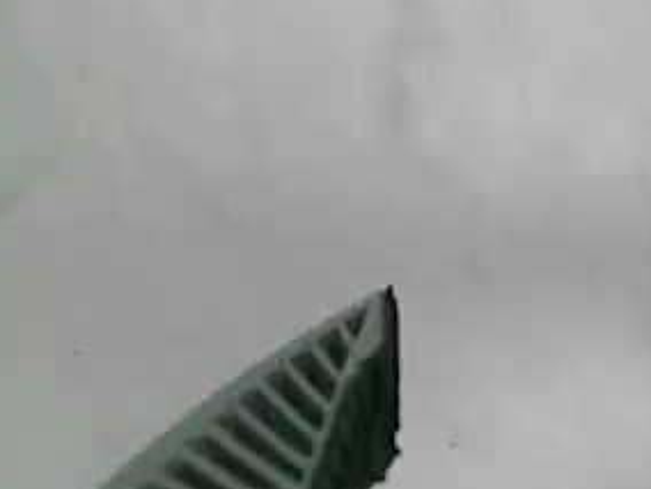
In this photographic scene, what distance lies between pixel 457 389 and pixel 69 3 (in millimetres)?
84

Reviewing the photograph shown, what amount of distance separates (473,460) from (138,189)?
0.216ft

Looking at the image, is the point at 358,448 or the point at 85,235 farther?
the point at 85,235

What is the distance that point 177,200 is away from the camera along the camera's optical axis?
6.47 inches

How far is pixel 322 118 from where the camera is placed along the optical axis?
0.16 meters

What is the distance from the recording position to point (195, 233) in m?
0.16

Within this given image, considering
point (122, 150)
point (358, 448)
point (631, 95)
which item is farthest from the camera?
point (122, 150)

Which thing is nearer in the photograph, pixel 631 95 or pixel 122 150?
pixel 631 95

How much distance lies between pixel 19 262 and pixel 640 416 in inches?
3.89

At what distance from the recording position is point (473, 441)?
15.7cm

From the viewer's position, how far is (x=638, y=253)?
14.7 centimetres

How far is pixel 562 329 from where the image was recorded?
15.1 cm

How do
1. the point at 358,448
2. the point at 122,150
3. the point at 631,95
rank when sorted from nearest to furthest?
the point at 358,448 → the point at 631,95 → the point at 122,150

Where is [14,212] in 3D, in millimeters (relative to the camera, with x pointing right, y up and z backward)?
(-48, 5, -171)

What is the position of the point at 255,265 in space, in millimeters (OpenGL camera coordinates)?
(-11, -3, -162)

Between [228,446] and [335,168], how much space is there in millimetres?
65

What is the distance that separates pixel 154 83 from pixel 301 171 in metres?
0.03

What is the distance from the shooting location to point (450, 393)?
0.514 ft

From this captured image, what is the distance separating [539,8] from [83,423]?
96 millimetres

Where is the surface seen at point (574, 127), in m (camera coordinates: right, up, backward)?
(0.036, 0.017, -0.148)

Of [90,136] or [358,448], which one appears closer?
[358,448]

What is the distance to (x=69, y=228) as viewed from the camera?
16.9 centimetres

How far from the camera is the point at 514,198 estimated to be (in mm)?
151
